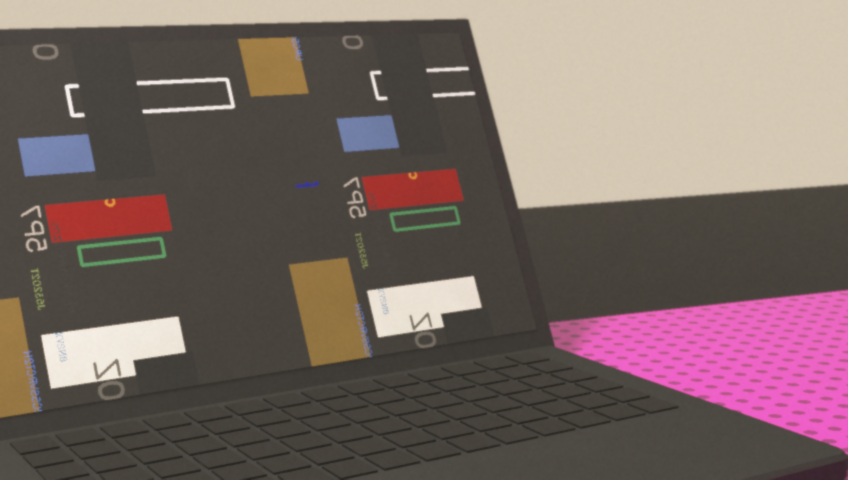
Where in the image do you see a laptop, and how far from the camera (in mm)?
(300,274), 660 mm

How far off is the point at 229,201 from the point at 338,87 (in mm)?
91

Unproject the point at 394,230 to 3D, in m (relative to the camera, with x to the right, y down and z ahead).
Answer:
(-0.015, -0.005, 0.692)

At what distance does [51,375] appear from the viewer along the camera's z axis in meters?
0.590

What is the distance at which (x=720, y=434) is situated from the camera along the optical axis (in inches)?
22.51

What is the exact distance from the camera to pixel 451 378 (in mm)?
654

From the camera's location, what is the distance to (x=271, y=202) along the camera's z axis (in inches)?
26.16

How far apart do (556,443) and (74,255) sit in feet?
0.745

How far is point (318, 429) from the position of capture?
1.903 feet

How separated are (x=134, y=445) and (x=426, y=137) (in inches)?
9.44

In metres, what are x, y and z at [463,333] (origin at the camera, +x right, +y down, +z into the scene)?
(0.020, 0.047, 0.693)

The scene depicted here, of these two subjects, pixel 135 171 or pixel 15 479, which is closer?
pixel 15 479

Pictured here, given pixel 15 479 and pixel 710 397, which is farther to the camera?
pixel 710 397

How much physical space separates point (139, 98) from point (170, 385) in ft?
0.450

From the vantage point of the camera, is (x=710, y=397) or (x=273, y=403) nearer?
(x=273, y=403)

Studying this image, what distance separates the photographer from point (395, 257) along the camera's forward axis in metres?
0.688

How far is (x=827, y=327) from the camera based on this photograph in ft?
2.619

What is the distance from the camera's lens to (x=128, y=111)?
2.111ft
